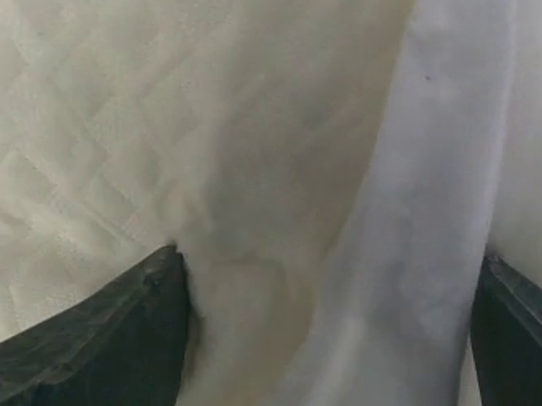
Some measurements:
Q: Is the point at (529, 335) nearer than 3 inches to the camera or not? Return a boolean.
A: False
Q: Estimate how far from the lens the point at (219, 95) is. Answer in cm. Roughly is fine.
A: Approximately 14 centimetres.
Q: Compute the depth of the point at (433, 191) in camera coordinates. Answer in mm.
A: Approximately 130 millimetres.
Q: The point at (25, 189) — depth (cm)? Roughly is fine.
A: Its depth is about 16 centimetres.
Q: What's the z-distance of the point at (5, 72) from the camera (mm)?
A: I'd estimate 150 millimetres.
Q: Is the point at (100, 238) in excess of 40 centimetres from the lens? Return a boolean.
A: False
